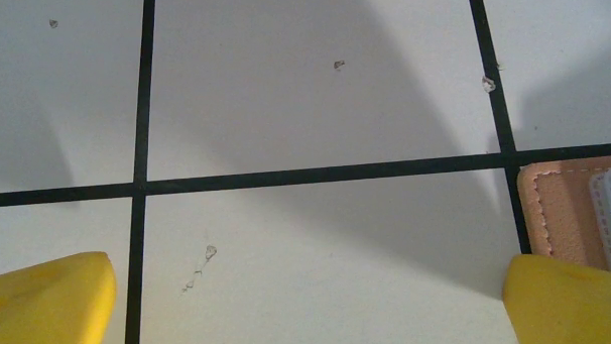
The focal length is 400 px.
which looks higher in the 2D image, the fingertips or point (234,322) The fingertips.
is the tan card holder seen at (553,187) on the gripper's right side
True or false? True.
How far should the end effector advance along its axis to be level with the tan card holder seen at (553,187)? 0.5 inches.
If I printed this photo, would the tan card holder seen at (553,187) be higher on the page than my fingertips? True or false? True.
